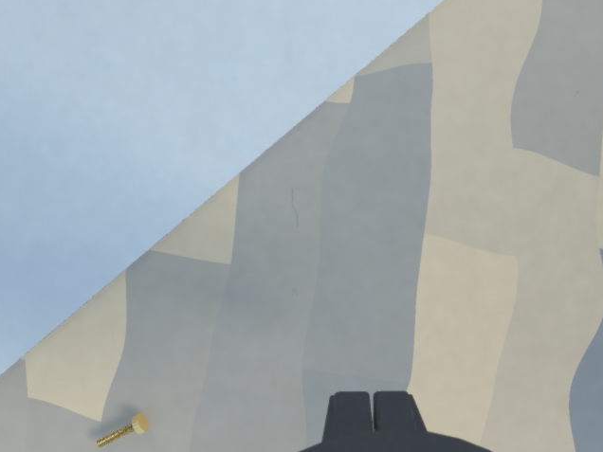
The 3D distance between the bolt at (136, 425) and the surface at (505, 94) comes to 18.4cm.
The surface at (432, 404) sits 19.6cm from the camera.
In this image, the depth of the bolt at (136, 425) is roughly 19.8cm.
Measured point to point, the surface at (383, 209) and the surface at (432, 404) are 7.6cm apart.
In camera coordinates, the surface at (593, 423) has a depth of 19.1cm.
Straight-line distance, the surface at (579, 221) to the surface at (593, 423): 7.6cm.
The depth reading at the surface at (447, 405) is 19.5cm.
